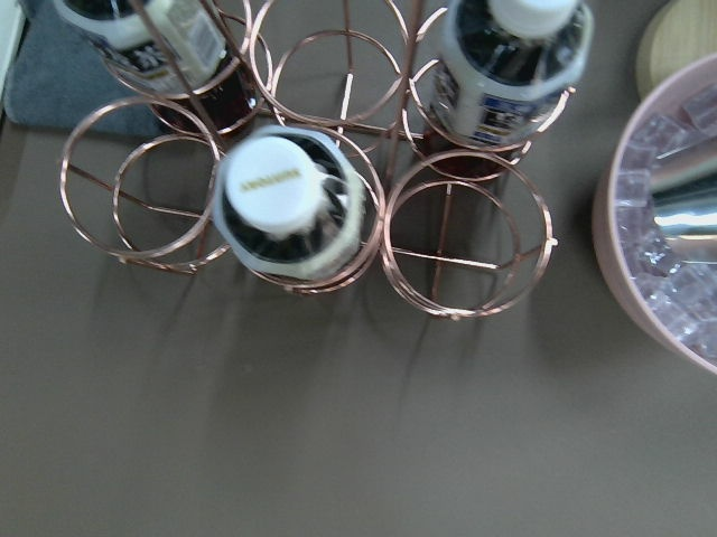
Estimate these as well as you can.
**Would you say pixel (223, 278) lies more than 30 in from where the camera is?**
No.

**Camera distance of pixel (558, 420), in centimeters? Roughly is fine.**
37 cm.

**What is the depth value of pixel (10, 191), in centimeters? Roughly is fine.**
39 cm.

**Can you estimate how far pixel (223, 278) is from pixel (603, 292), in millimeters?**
281 mm.

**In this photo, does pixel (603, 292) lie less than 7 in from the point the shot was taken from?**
No.

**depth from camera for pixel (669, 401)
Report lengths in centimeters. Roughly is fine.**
38 cm.

